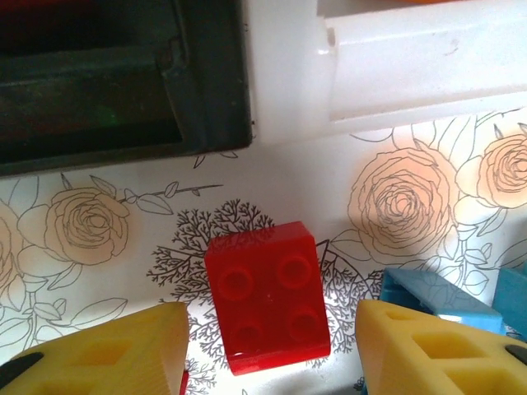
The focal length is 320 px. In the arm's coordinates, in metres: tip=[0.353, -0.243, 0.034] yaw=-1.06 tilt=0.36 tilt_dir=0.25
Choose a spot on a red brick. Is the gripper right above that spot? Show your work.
Red brick: at (263, 280)
Spot straight below the gripper: (272, 315)
Offset right in the image ~ -0.002 m
Offset up in the image ~ 0.013 m
Image right, in the arm's axes = (cos(yaw), sin(yaw)) = (cos(-1.06), sin(-1.06)) = (0.489, -0.872)
Image up, in the arm's axes = (-sin(yaw), cos(yaw)) = (0.872, 0.489)
Move = offset right * image right + offset up * image up = -0.002 * (0.489, -0.872) + 0.013 * (0.872, 0.489) = (0.010, 0.008) m
Target = tip + move = (0.353, -0.243) + (0.010, 0.008) = (0.363, -0.235) m
Distance to move = sqrt(0.010**2 + 0.008**2) = 0.013 m
Lined up (within 0.02 m)? 0.013 < 0.02, so yes
